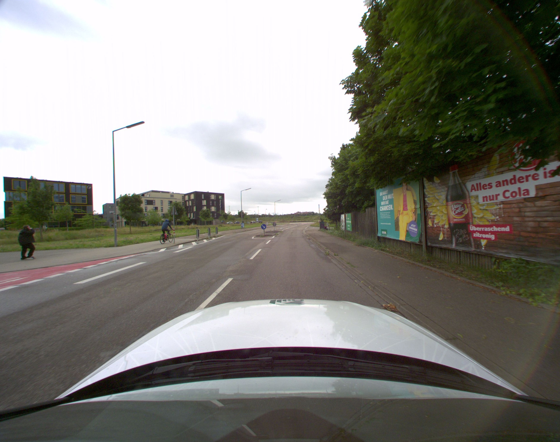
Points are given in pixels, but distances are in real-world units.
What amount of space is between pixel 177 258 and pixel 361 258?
7.99 metres

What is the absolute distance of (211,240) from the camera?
19.3 m

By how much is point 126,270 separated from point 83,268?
247 centimetres

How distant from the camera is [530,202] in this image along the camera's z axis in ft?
13.0

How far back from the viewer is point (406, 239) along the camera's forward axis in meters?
8.15

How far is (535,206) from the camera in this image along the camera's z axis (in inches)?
152

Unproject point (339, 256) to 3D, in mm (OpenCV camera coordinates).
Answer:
(2213, 1430, 8348)

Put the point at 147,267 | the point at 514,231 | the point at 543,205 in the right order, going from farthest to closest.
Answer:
the point at 147,267
the point at 514,231
the point at 543,205

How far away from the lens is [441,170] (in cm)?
606

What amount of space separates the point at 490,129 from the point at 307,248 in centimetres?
978

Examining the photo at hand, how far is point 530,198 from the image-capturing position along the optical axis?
395 centimetres

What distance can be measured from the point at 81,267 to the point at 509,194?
13.4 meters

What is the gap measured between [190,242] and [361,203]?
14.0 meters

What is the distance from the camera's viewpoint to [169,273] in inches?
263

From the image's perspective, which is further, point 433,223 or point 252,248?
point 252,248

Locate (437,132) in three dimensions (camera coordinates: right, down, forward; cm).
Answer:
(171, -96, 233)

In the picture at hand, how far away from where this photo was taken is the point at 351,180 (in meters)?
6.67

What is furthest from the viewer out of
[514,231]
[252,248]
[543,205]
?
[252,248]

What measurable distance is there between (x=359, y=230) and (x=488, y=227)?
32.6 ft

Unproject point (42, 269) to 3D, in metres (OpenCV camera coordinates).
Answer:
(-9.63, 1.97, 8.37)

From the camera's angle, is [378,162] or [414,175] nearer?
[378,162]

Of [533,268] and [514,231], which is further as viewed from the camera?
[514,231]

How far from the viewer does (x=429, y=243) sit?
267 inches
